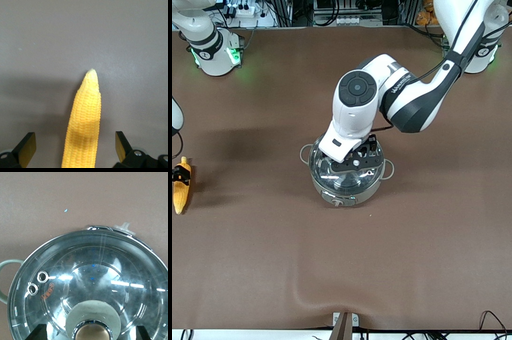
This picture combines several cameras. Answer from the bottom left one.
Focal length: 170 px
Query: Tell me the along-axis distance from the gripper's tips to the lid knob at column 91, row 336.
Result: That'd be 0.5 in.
